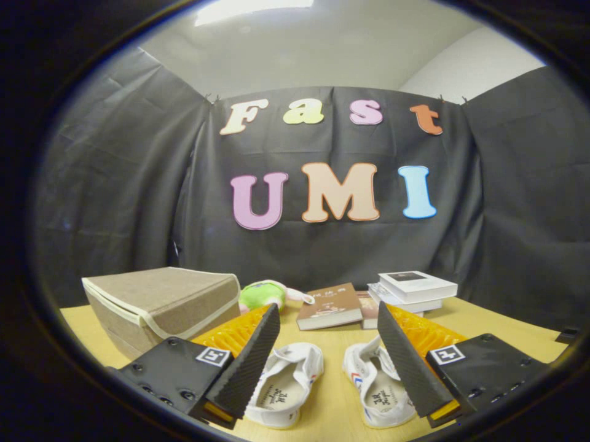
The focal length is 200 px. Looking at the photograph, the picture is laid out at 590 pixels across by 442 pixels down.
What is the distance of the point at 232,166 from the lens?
105.1 cm

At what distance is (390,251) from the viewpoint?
0.867 m

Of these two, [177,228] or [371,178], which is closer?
[371,178]

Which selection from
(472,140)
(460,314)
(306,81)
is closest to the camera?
(460,314)

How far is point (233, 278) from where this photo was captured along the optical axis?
392 mm

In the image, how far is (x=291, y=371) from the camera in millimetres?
254

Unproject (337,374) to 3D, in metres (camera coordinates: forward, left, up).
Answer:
(0.244, -0.054, -0.305)

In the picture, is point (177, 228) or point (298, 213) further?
point (177, 228)

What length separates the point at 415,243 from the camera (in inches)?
33.03

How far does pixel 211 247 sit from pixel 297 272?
0.494 m

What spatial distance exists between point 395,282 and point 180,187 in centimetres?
126.3

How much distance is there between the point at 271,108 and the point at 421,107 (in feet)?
3.088

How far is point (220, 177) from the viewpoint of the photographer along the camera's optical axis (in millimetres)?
1055

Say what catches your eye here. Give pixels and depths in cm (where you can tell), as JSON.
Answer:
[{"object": "storage box", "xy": [164, 304]}, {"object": "brown book", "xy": [329, 306], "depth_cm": 48.6}, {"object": "table", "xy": [490, 322], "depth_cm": 25.9}]

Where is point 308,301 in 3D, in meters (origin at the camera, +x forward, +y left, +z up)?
(0.559, -0.033, -0.274)

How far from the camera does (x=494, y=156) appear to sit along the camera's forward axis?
2.074ft

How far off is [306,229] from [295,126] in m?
0.653

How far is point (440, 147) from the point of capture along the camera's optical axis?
86.1 centimetres
